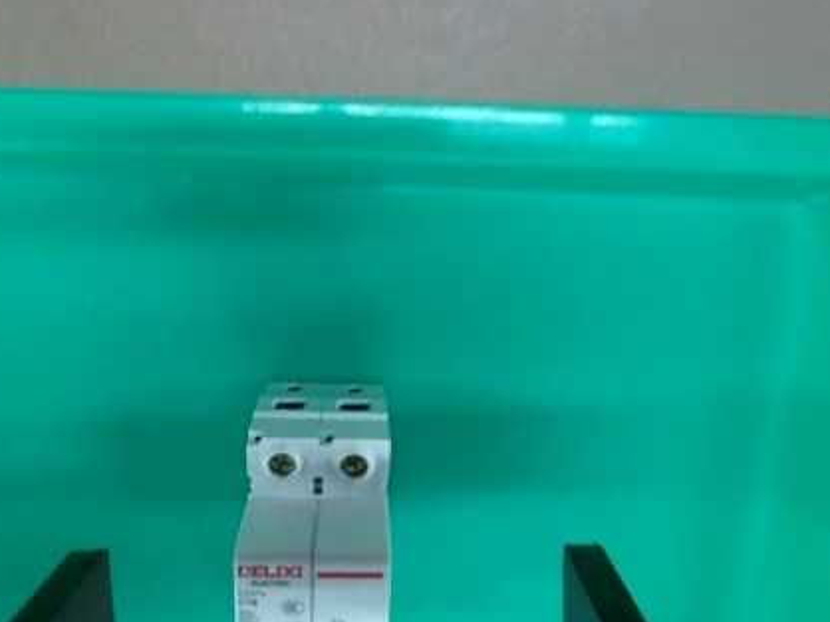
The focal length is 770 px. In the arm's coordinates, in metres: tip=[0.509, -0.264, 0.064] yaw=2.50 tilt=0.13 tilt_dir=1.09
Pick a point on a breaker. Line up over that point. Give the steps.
Breaker: at (314, 541)
Where the gripper would land: (339, 517)
Error right in the image ≈ -0.006 m
Error up in the image ≈ -0.004 m
Image right, in the arm's axes = (cos(yaw), sin(yaw)) = (cos(2.50), sin(2.50)) = (-0.801, 0.598)
Image up, in the arm's axes = (-sin(yaw), cos(yaw)) = (-0.598, -0.801)
Move = error right × image right + error up × image up = -0.006 × (-0.801, 0.598) + (-0.004) × (-0.598, -0.801) = (0.007, 0.000) m
Goal = tip + move = (0.509, -0.264) + (0.007, 0.000) = (0.516, -0.264) m
Distance to move = √(0.007² + 0.000²) = 0.007 m
Lined up before moving (within 0.02 m)? 0.007 < 0.02, so yes
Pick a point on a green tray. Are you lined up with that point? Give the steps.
Green tray: at (654, 332)
Where the gripper would land: (339, 517)
Error right in the image ≈ 0.094 m
Error up in the image ≈ 0.025 m
Image right, in the arm's axes = (cos(yaw), sin(yaw)) = (cos(2.50), sin(2.50)) = (-0.801, 0.598)
Image up, in the arm's axes = (-sin(yaw), cos(yaw)) = (-0.598, -0.801)
Move = error right × image right + error up × image up = 0.094 × (-0.801, 0.598) + 0.025 × (-0.598, -0.801) = (-0.090, 0.036) m
Goal = tip + move = (0.509, -0.264) + (-0.090, 0.036) = (0.419, -0.228) m
Distance to move = √((-0.090)² + 0.036²) = 0.097 m
Lined up (within 0.02 m)? 0.097 ≥ 0.02, so no
